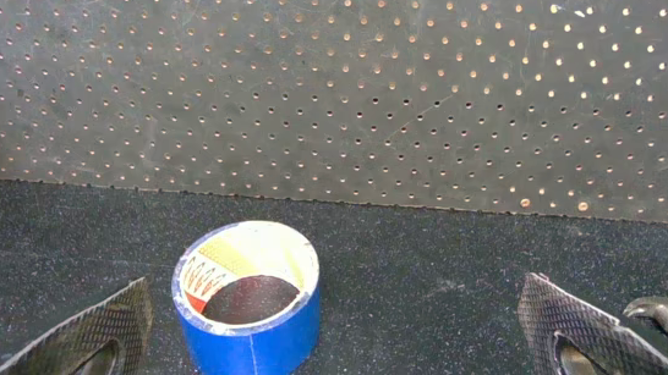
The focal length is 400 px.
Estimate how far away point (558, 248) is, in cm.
33.4
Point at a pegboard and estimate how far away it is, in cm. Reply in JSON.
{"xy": [478, 73], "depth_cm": 31.9}
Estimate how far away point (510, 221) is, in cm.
36.3
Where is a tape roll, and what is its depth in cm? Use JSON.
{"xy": [245, 288], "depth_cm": 29.5}
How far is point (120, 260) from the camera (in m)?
0.32
